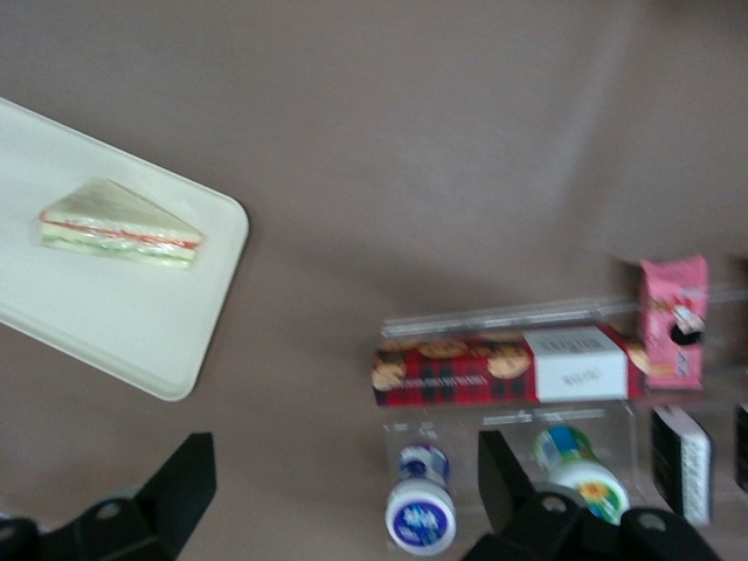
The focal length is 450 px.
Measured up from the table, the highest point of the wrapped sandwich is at 1.8 cm.
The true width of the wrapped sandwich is 8.4 cm.
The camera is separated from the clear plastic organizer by 45.1 cm.
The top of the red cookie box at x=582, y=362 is 11.1 cm above the table.
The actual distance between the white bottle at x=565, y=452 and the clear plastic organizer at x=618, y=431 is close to 11.5 cm.
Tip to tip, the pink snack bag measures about 12.0 cm.
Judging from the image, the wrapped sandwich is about 19.4 cm long.
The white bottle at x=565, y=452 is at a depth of 37.5 cm.
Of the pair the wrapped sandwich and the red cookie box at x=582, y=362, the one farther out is the wrapped sandwich.
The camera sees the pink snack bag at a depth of 41.1 cm.
